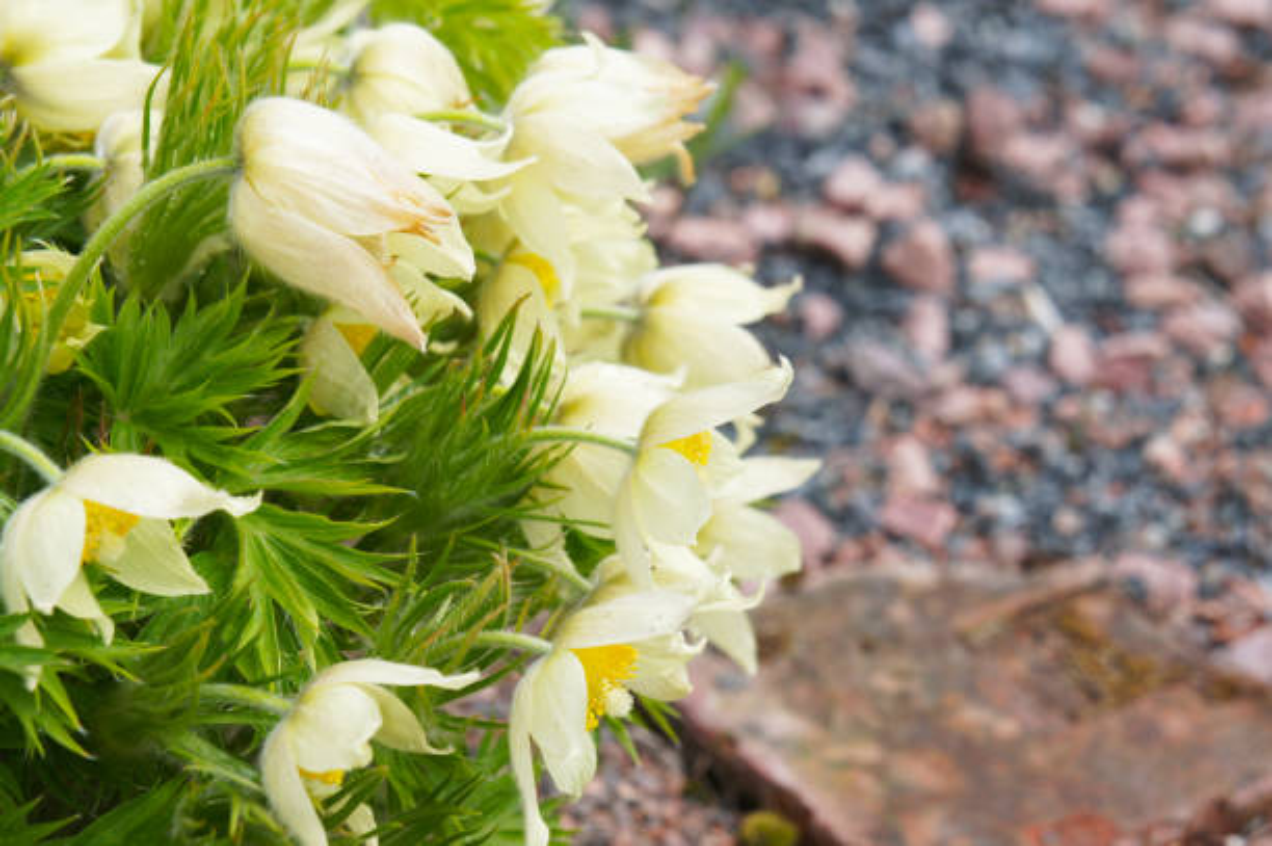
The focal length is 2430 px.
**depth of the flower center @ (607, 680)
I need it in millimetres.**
~393mm

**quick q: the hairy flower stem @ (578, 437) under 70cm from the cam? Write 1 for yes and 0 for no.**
1

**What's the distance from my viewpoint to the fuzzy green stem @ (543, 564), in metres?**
~0.409m

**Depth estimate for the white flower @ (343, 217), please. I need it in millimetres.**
~368mm

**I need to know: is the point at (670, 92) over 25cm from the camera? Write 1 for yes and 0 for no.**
1

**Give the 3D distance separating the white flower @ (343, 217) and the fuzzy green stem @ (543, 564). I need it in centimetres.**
~7.5cm

